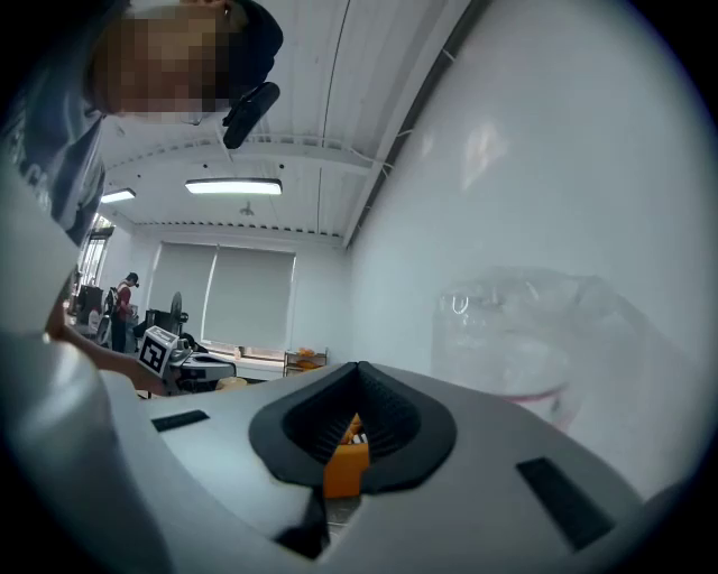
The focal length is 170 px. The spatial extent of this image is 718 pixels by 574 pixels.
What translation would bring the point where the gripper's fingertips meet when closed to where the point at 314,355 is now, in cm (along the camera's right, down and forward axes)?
(-72.6, 107.7, 243.4)

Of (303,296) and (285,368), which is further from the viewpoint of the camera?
(303,296)

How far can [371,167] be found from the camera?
4.598 feet

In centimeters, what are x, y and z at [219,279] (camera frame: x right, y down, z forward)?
(-269.9, -10.2, 270.0)

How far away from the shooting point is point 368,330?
69.73 inches

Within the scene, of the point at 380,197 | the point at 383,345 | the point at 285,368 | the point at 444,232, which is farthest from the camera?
the point at 285,368

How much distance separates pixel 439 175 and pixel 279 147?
57.63 inches

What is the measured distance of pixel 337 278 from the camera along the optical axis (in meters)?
3.03

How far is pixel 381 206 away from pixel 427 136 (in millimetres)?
863

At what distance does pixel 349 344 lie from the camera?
9.019 ft

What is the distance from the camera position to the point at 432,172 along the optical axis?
31.59 inches

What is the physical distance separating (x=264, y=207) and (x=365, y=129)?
1.86m

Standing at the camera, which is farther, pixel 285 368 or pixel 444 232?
pixel 285 368

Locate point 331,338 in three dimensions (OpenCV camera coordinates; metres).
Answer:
(-0.490, 0.889, 2.754)

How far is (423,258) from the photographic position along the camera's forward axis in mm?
881

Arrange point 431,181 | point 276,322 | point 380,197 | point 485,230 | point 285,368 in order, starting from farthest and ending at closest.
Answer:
point 276,322
point 285,368
point 380,197
point 431,181
point 485,230

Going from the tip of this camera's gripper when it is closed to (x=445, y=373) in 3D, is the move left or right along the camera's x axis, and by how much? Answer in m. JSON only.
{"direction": "right", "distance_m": 0.146}

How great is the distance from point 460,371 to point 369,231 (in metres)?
2.01

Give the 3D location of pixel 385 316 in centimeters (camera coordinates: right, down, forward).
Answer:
(19.8, 25.6, 134.7)

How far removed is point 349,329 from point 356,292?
0.71 meters

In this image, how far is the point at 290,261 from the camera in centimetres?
306.1

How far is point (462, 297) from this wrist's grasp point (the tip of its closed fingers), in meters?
0.22

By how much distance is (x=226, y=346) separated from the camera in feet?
8.25

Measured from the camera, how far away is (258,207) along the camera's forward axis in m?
2.24

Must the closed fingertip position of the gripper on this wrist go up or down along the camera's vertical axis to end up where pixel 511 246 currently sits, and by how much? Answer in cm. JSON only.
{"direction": "up", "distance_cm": 16.8}

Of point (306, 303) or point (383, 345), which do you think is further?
point (306, 303)

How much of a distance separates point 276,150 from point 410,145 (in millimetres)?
1186
